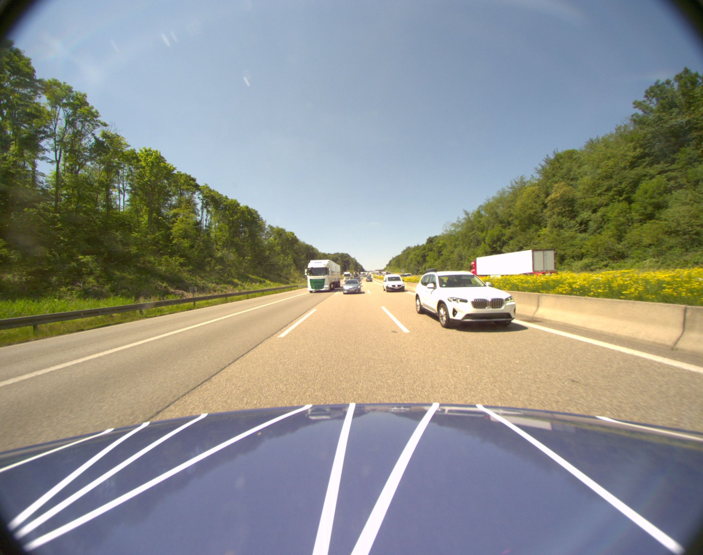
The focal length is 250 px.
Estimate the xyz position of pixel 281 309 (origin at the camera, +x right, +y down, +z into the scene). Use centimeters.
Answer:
(-402, 168, 1402)

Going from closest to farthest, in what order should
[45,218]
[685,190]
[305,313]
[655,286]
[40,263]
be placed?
[655,286]
[305,313]
[40,263]
[45,218]
[685,190]

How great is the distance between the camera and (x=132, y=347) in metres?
6.78

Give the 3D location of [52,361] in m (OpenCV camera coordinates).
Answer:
(-6.95, 1.89, 5.71)

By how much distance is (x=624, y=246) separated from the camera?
109 feet

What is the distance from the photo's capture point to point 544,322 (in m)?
7.54

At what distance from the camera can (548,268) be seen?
86.3 ft

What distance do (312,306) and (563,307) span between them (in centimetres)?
1172

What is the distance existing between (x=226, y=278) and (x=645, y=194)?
7011cm

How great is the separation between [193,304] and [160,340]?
9.74 meters

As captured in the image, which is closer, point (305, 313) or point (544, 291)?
point (544, 291)

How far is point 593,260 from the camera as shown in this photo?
114ft

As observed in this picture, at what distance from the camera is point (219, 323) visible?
10.1 m

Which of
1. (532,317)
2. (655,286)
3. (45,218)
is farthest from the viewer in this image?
(45,218)

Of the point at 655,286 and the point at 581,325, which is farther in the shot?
the point at 581,325

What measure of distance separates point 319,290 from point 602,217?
4562 centimetres

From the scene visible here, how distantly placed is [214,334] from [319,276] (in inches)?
819

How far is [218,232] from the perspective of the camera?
7344 centimetres

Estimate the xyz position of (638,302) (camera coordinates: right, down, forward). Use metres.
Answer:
(6.64, 0.52, 5.74)

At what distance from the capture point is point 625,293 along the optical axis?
6.00 m

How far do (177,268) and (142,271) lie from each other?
21.4 feet

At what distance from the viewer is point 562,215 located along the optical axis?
47.3 m

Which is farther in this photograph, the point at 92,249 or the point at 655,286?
the point at 92,249
